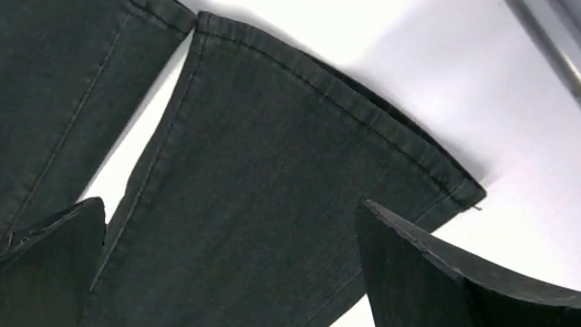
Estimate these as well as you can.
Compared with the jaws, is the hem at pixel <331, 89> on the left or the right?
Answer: Right
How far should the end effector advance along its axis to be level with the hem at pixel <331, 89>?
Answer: Around 13.5 cm
